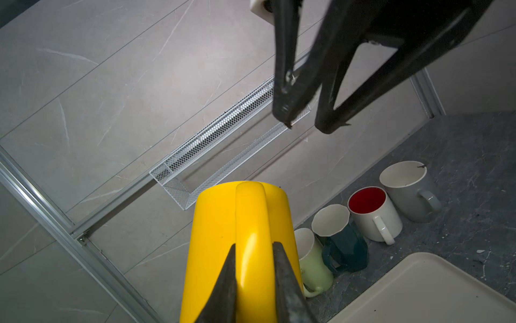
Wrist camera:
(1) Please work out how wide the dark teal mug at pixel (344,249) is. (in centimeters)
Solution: 7.7 centimeters
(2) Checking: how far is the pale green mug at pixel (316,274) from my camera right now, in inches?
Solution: 14.2 inches
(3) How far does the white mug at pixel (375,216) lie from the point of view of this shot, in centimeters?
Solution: 36.6 centimeters
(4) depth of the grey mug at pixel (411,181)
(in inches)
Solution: 14.6 inches
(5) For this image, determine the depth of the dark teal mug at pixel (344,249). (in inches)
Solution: 13.8 inches
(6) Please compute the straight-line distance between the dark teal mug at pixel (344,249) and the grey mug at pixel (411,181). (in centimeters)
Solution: 19.1 centimeters
